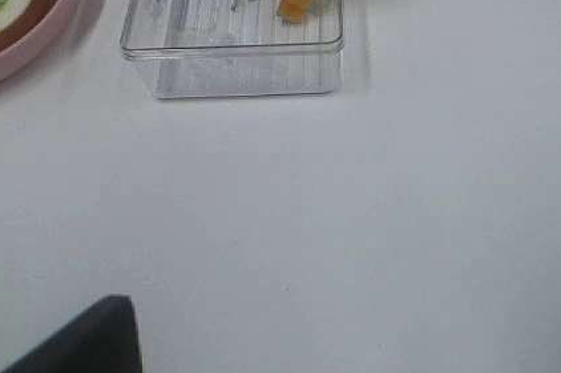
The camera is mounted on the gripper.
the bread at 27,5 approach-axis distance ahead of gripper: 361 millimeters
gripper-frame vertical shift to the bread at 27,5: up 9 millimeters
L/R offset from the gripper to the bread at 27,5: left 205 millimeters
